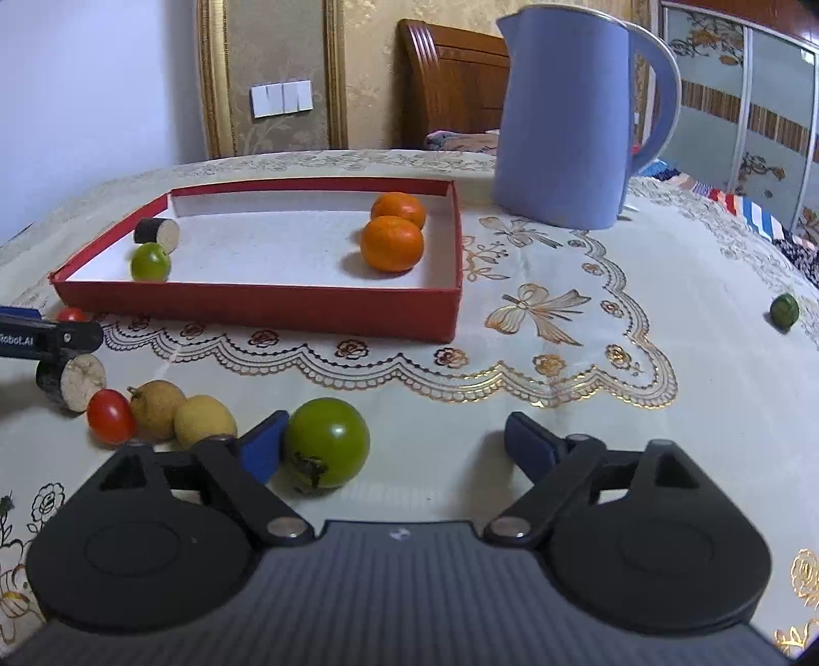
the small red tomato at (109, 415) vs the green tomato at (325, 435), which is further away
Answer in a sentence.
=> The more distant is the small red tomato.
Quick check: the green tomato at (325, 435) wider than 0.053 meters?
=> No.
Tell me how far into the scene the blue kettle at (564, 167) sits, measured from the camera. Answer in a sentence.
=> It's about 0.325 meters away.
